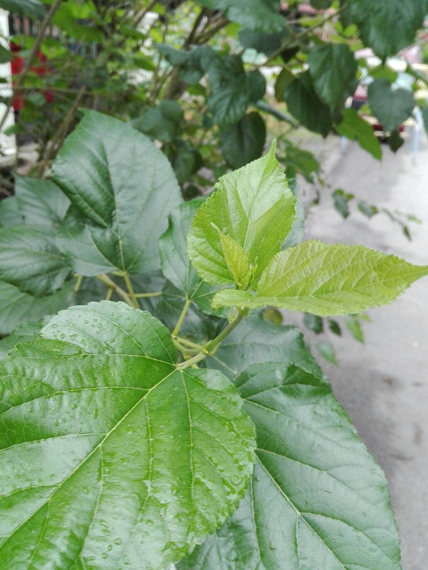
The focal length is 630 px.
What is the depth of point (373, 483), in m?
0.342
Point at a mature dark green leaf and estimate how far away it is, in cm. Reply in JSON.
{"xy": [113, 196], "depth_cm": 46.3}
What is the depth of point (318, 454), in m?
0.352
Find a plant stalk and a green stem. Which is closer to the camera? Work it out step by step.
Plant stalk: pixel (115, 288), depth: about 49.5 cm
Green stem: pixel (214, 342), depth: about 36.8 cm
Comparison: 36.8 < 49.5
Closer to the camera: green stem
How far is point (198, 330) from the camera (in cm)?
47.0
